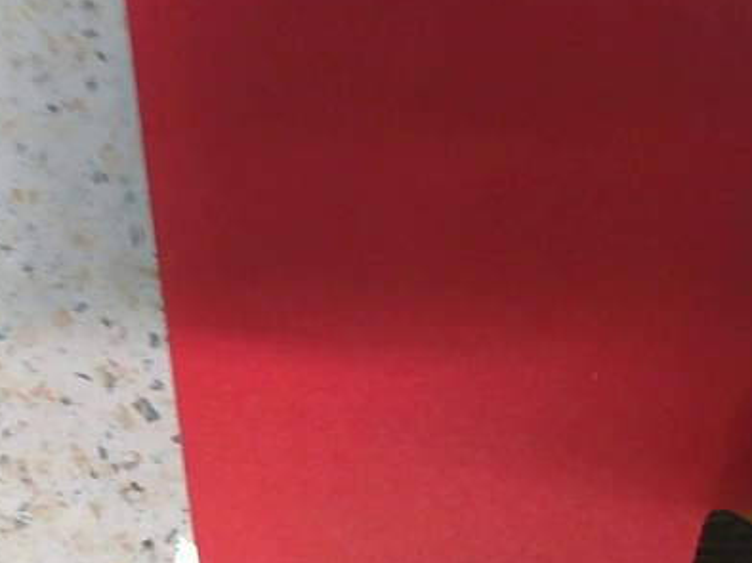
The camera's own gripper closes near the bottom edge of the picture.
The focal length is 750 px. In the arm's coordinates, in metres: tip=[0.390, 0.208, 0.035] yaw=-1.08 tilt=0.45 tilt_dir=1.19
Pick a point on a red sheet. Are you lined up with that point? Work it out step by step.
Red sheet: at (537, 107)
Spot straight below the gripper: (382, 475)
Error right in the image ~ 0.022 m
Error up in the image ~ 0.055 m
Image right, in the arm's axes = (cos(yaw), sin(yaw)) = (cos(-1.08), sin(-1.08)) = (0.471, -0.882)
Image up, in the arm's axes = (-sin(yaw), cos(yaw)) = (0.882, 0.471)
Move = error right * image right + error up * image up = 0.022 * (0.471, -0.882) + 0.055 * (0.882, 0.471) = (0.059, 0.007) m
Target = tip + move = (0.390, 0.208) + (0.059, 0.007) = (0.449, 0.215) m
Distance to move = sqrt(0.059**2 + 0.007**2) = 0.059 m
Lined up (within 0.02 m)? 0.059 >= 0.02, so no
